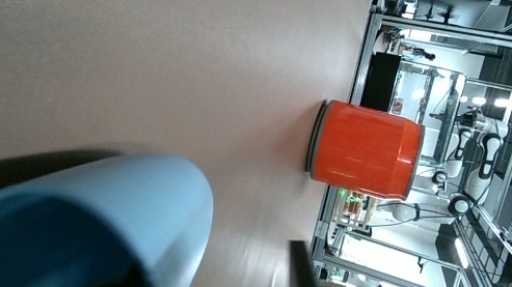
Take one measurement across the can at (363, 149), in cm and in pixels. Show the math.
True span ~ 16.5 cm
Endpoints: (353, 189), (373, 110)
Span in the image = sqrt((373 - 353)**2 + (189 - 110)**2) = 81 px
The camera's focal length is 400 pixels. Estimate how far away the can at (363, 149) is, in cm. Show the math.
Distance from the camera = focal length * true span / span in the image = 400 * 16.5 / 81 = 81.5 cm
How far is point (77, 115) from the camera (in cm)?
18.4
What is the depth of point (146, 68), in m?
0.226
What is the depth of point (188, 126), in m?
0.293
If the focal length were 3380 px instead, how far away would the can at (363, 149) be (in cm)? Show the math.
Distance from the camera = focal length * true span / span in the image = 3380 * 16.5 / 81 = 688.5 cm
